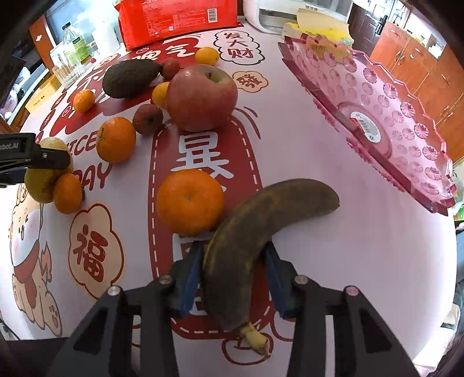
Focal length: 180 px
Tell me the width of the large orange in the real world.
~0.045 m
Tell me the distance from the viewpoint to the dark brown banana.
~0.105 m
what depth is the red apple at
~0.119 m
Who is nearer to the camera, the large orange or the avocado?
the large orange
